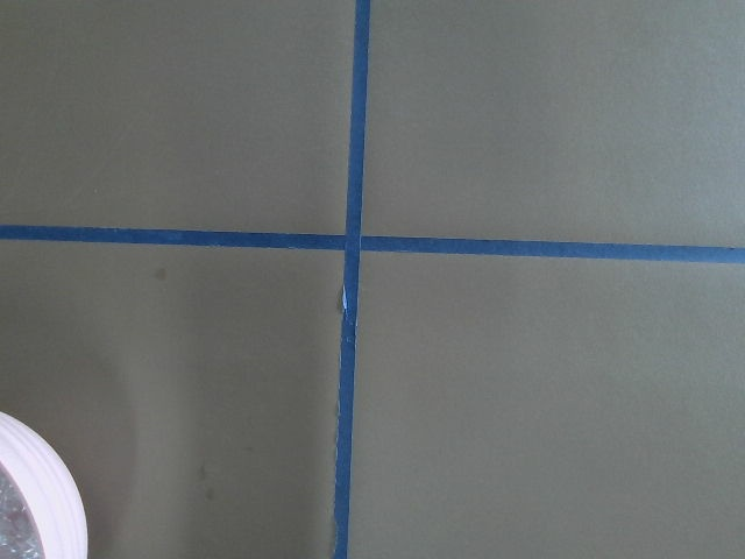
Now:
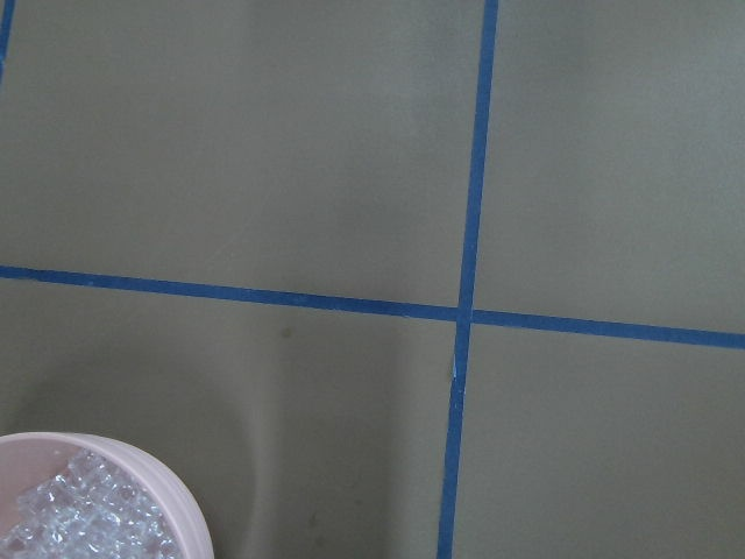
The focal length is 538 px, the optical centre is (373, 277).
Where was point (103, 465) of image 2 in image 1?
out of view
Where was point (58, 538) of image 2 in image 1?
out of view
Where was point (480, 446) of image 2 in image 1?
[375, 379]
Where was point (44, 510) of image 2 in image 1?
out of view
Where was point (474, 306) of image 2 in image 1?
[362, 233]
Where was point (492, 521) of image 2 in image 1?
[391, 455]
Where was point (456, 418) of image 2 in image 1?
[349, 352]
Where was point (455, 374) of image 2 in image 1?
[346, 305]
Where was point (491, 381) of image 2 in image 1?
[384, 310]
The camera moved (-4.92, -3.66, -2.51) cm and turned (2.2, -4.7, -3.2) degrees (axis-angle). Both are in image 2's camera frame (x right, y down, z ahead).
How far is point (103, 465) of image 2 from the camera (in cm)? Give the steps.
In image 1: out of view, so can't triangulate
Estimated depth ≈ 36.6 cm
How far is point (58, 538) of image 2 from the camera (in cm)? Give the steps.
In image 1: out of view, so can't triangulate
Estimated depth ≈ 36.1 cm
